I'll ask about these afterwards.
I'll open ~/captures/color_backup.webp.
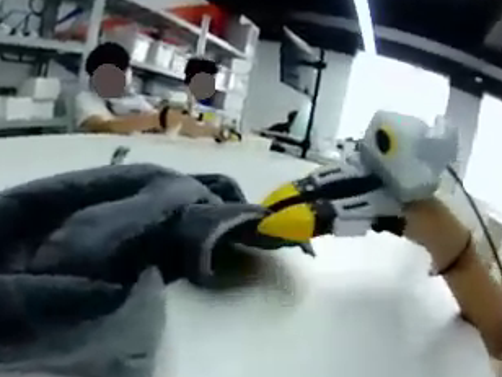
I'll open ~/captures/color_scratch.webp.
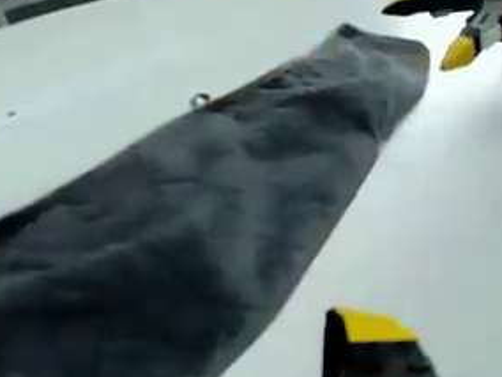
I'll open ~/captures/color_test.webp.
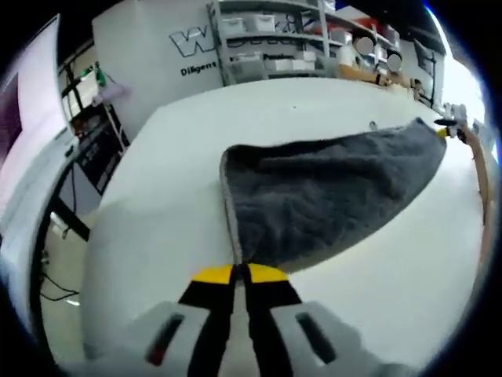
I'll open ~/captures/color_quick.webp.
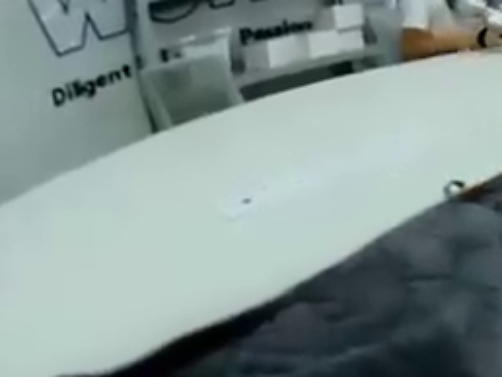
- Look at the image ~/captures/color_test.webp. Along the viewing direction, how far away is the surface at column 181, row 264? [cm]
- 14cm
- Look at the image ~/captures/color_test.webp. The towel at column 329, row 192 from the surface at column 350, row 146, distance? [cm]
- 12cm
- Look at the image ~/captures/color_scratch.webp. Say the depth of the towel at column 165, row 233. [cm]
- 20cm
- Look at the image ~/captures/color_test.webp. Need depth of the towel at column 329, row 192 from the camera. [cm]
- 15cm
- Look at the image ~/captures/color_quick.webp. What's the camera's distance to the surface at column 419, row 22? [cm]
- 131cm
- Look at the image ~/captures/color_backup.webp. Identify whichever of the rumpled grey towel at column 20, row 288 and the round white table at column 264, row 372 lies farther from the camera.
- The round white table
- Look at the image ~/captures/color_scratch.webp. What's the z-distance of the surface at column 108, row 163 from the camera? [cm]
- 25cm
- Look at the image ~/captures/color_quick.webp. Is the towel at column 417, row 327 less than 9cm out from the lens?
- No
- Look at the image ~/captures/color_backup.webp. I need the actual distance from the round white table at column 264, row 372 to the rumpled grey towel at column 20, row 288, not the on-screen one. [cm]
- 16cm
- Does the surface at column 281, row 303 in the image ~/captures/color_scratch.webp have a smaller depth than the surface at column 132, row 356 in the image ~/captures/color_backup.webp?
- No
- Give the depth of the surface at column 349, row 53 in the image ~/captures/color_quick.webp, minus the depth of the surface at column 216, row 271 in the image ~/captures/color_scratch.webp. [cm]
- 209cm
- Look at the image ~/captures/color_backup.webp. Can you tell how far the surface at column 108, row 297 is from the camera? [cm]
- 20cm
